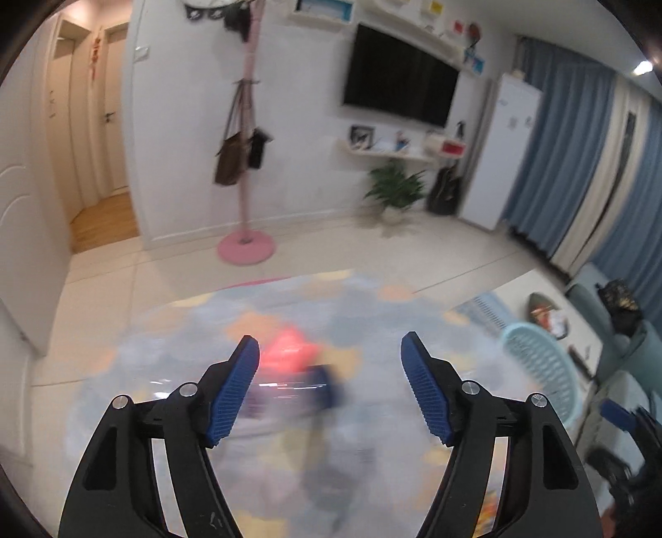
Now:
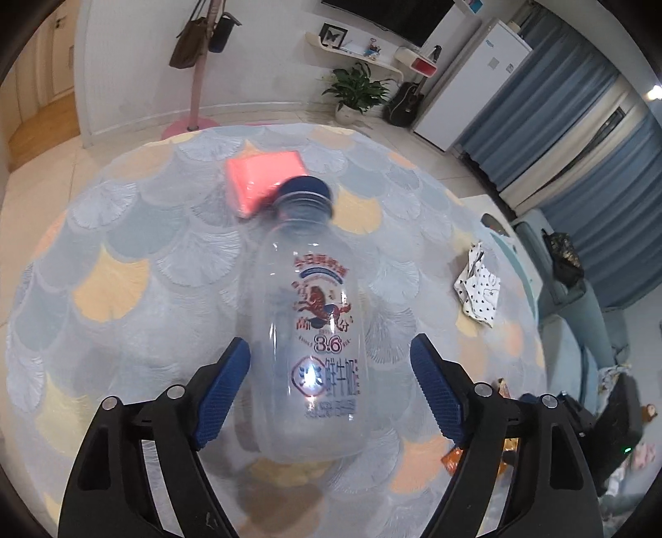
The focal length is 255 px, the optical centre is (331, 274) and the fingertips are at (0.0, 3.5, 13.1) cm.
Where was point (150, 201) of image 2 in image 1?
[176, 356]
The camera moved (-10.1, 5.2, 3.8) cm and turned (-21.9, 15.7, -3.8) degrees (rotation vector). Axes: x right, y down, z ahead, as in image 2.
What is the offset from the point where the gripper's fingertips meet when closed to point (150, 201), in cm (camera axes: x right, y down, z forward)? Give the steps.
Same point in image 1: (176, 356)
Lens distortion: too large to triangulate
Depth by eye ≈ 13.2 cm
Right of the camera ≈ -12.0 cm
Down from the camera ≈ -4.8 cm
Offset = (right, down, depth) − fingertips = (-12.0, -4.8, 13.2) − (0.0, 3.5, 13.1) = (-12.0, -8.3, 0.1) cm
Between the fingers? no
